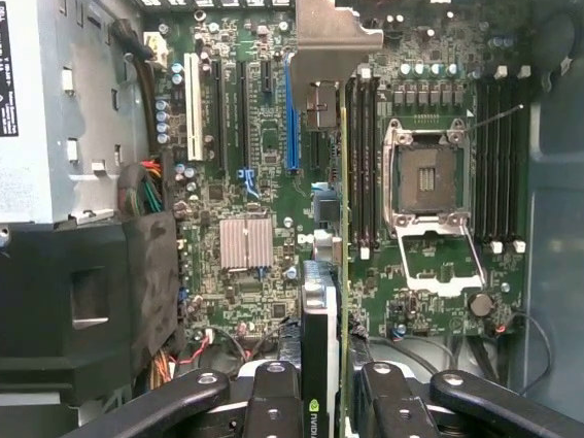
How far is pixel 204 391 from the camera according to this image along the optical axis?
9.4 cm

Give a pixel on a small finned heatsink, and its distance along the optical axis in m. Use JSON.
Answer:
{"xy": [247, 241], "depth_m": 0.350}

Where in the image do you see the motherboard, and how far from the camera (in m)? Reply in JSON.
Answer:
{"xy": [251, 176], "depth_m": 0.345}

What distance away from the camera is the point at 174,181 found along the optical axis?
0.344 metres

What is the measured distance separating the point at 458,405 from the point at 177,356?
0.969ft

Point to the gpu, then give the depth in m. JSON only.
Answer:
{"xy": [320, 317], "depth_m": 0.126}

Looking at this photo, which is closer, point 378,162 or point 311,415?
point 311,415

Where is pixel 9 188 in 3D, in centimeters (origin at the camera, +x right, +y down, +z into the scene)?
(-14.2, -1.6, 20.5)

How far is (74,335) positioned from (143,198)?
0.122m

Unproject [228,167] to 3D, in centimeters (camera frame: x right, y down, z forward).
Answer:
(-5.4, -4.4, 34.8)

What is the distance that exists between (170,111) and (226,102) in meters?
0.047

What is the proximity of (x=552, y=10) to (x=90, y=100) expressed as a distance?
34.4cm

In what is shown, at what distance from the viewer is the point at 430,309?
36.3cm

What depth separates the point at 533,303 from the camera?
13.76 inches

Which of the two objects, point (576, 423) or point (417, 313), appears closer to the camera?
point (576, 423)

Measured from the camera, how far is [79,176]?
0.236 metres

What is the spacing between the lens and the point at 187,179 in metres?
0.349

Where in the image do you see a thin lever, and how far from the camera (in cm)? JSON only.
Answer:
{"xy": [494, 118], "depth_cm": 34.2}

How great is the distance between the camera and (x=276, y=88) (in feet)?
1.120

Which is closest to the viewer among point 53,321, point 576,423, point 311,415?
point 576,423

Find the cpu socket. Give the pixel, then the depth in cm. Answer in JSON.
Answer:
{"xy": [427, 168], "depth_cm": 34.8}

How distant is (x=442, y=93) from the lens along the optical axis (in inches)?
13.36
